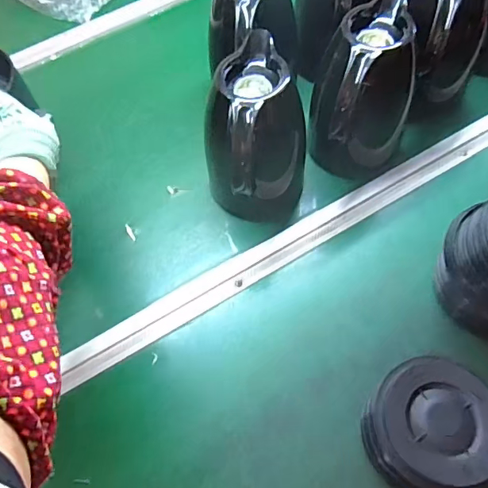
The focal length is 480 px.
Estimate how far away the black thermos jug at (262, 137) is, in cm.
57.2
